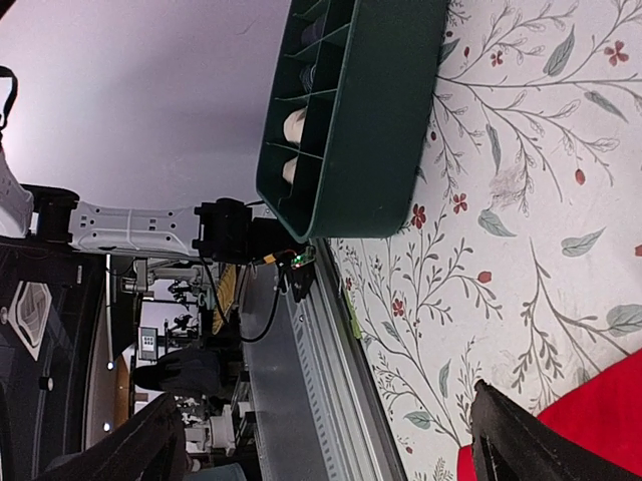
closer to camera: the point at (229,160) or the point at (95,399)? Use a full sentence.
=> Of the two, the point at (229,160) and the point at (95,399), the one nearest the camera is the point at (229,160).
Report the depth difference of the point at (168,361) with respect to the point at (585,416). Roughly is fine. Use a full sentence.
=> Along the optical axis, the point at (168,361) is offset behind the point at (585,416) by 245 centimetres.
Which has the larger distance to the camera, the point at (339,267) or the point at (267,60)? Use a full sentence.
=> Between the point at (339,267) and the point at (267,60), the object deeper in the scene is the point at (267,60).
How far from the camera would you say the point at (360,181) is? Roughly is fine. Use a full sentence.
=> The point at (360,181) has a depth from the camera of 24 centimetres.
